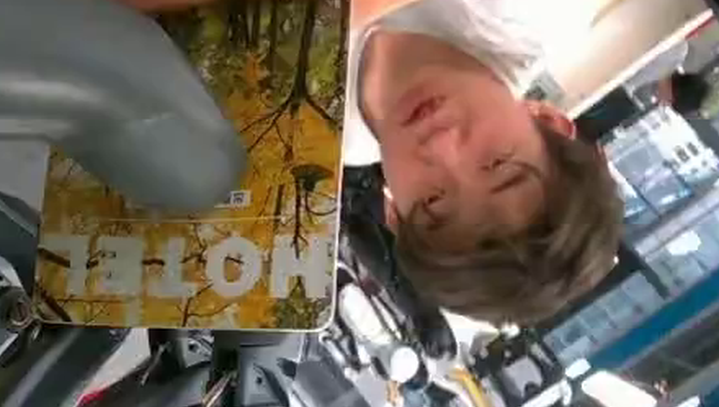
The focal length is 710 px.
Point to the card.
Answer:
(237, 211)

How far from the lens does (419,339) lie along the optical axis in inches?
80.12

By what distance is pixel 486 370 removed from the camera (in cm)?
210.9

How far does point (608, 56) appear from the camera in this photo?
2.95 m

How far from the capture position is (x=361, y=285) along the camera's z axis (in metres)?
2.08
